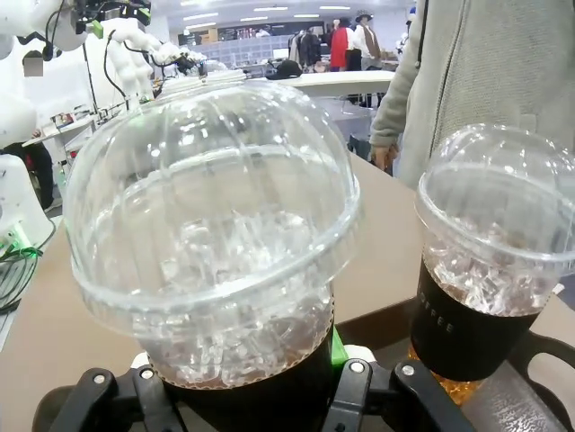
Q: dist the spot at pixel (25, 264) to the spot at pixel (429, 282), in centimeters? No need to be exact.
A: Roughly 89 cm.
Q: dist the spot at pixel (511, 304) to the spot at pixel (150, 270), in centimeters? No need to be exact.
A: Roughly 14 cm.
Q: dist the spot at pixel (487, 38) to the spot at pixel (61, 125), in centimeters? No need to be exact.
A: Roughly 251 cm.
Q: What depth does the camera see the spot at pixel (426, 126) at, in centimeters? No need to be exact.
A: Roughly 48 cm.
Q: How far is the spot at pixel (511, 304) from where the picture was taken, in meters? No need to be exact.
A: Roughly 0.12 m.
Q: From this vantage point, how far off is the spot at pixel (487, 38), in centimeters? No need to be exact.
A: Roughly 34 cm.
